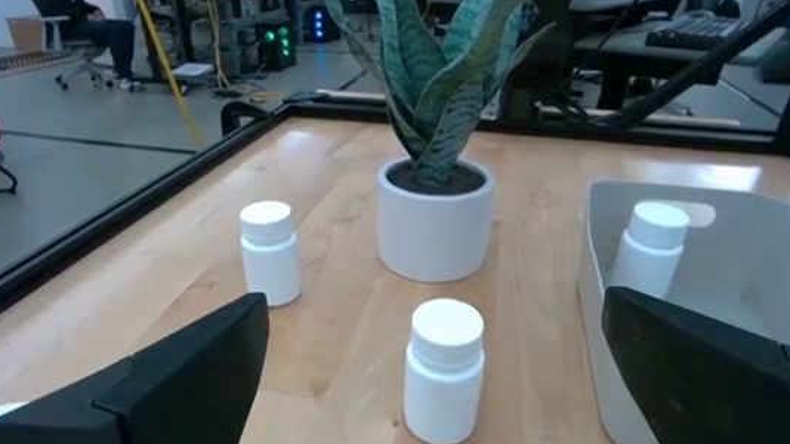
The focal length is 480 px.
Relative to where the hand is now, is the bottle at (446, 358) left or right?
right
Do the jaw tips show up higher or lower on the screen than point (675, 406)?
higher
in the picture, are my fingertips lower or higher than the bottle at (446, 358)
higher
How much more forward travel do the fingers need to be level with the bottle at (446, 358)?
9.7 centimeters
